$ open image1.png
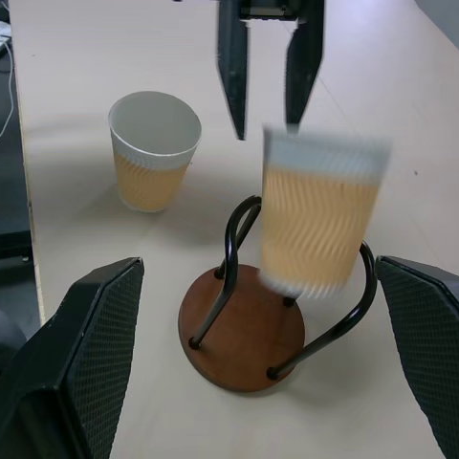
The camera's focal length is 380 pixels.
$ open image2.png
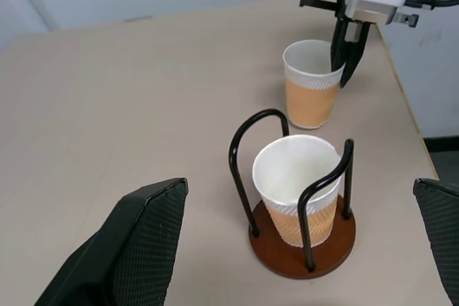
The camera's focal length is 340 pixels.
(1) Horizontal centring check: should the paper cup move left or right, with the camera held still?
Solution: left
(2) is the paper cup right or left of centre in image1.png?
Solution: left
